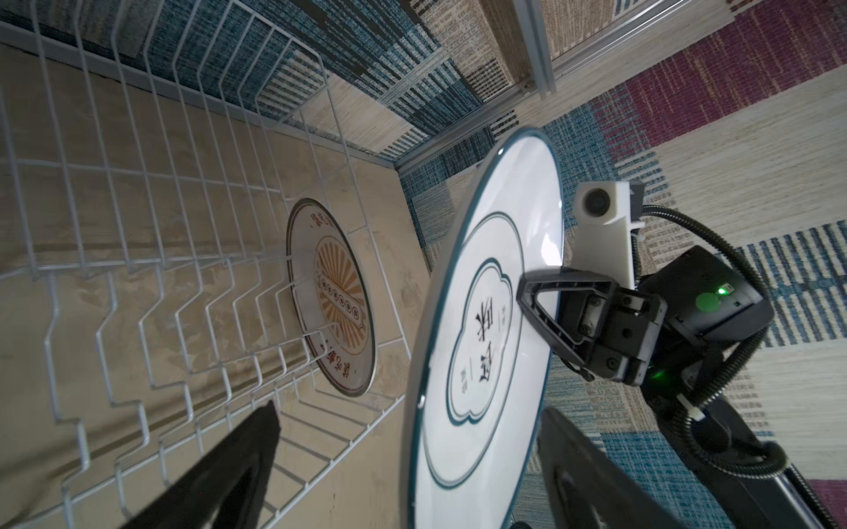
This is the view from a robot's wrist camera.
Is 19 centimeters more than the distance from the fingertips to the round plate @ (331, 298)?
No

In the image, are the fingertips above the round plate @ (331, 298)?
No

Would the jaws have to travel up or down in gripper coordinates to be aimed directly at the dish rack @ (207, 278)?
down

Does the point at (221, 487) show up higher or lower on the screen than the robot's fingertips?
Lower

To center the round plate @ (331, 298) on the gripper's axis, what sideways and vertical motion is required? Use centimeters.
8.3 left / 10.5 down

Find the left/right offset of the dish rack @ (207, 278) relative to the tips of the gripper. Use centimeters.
21.1 left

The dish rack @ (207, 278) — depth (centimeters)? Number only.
31.9

